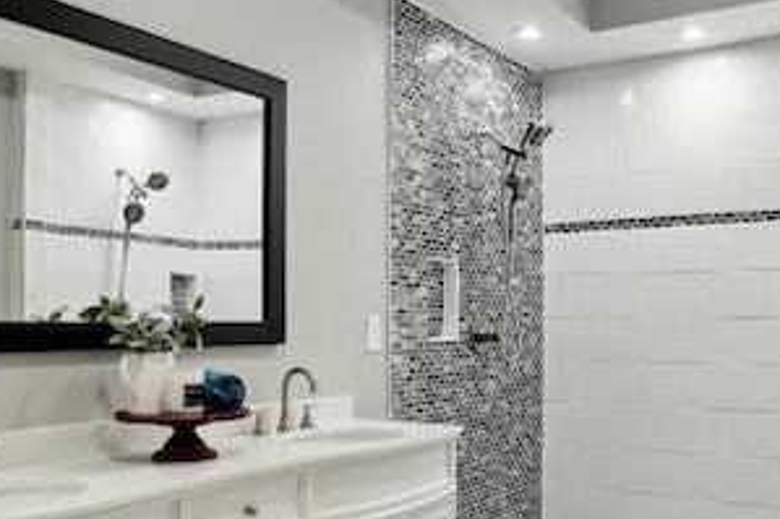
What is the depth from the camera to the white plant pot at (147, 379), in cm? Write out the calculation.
Edge pixels: (147, 351), (147, 415)
Physical size across the line of sight: about 14.6 cm
Size in pixels = 415 - 351 = 64 px
Focal length: about 930 px
Distance = focal length * physical size / size in pixels = 930 * 14.6 / 64 = 212.2 cm
